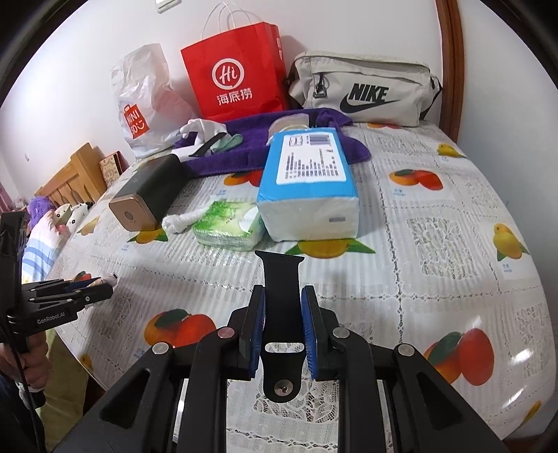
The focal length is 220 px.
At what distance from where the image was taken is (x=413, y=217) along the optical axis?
0.694 feet

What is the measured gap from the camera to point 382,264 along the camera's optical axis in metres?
0.180

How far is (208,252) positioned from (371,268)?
0.168m

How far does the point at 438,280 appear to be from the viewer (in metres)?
0.156

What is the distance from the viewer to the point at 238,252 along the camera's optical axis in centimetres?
21.9

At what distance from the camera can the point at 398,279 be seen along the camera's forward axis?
0.546 feet

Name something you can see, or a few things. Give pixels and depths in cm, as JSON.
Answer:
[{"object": "blue tissue pack", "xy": [309, 188], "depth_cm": 18.1}, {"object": "black watch strap", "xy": [283, 293], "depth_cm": 11.7}]

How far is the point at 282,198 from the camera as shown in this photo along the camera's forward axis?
17.9 cm

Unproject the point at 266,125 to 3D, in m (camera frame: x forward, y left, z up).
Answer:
(0.455, 0.040, 0.262)

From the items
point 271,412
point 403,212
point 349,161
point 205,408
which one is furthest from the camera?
point 349,161

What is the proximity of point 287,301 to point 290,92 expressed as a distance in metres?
0.512

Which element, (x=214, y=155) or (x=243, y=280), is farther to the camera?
(x=214, y=155)

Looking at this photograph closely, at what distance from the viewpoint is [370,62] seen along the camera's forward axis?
335 mm

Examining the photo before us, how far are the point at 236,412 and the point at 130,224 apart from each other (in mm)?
298

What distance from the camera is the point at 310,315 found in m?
0.090

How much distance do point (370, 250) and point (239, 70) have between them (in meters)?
0.489

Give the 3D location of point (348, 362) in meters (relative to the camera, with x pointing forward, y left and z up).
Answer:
(0.060, -0.022, -0.041)

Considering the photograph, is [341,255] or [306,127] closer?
[341,255]
